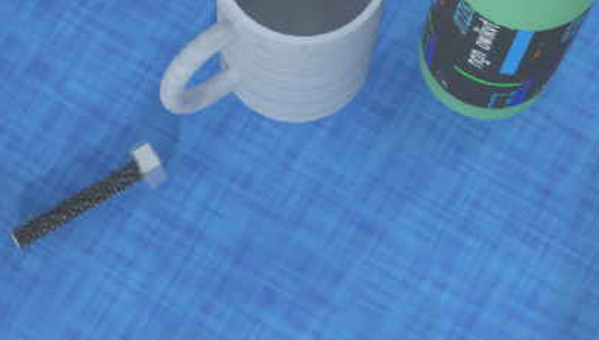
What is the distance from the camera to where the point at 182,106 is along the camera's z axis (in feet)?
2.135

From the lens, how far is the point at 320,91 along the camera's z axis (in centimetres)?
66.3

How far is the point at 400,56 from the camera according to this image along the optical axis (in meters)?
0.710

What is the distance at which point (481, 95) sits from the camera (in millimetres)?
674

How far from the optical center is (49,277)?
0.677 m
